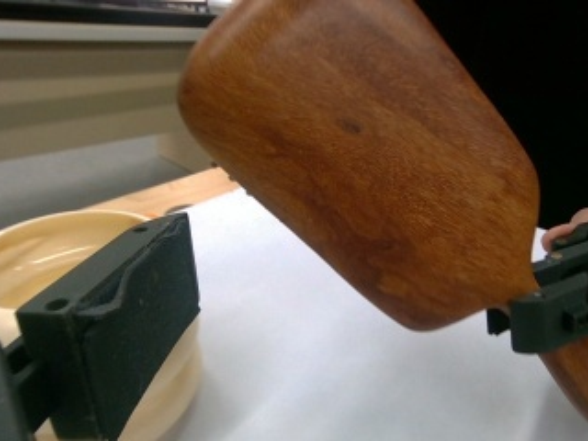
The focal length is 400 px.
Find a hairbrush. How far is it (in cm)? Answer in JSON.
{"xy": [364, 173], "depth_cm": 12.6}
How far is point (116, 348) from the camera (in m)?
0.064
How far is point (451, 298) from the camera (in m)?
0.145
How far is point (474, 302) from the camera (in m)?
0.148
